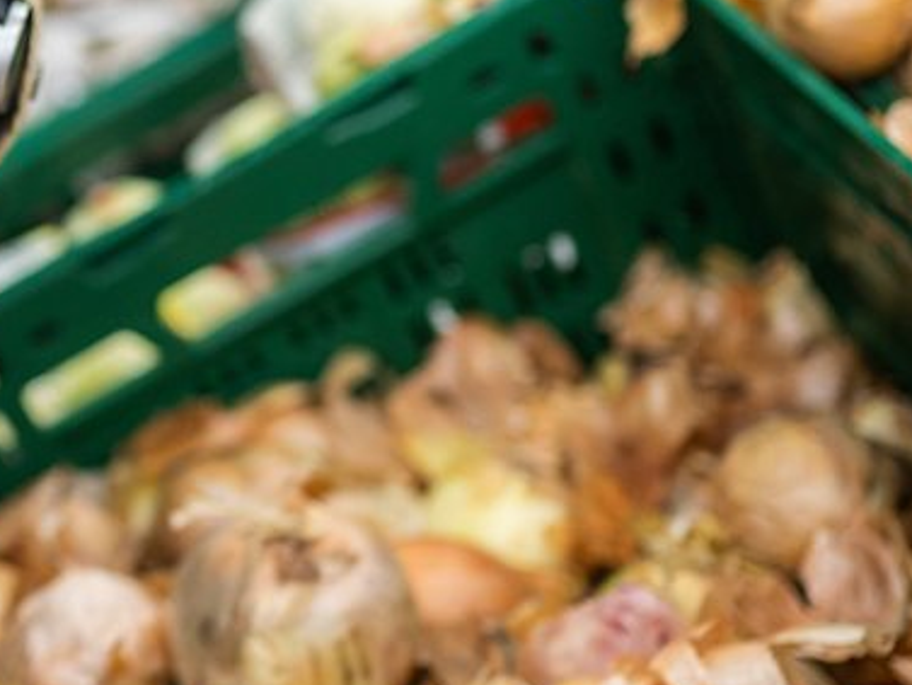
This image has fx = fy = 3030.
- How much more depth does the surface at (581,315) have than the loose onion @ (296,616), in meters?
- 0.201 meters
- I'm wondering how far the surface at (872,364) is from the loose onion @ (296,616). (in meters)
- 0.231 meters
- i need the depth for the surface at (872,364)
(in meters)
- 1.014 meters
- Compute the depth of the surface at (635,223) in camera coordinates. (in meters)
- 1.088 meters
